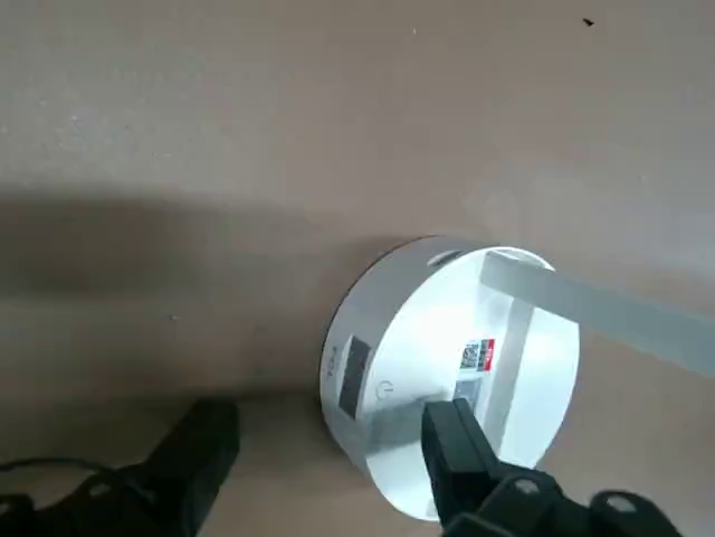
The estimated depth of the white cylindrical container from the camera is 155 millimeters.
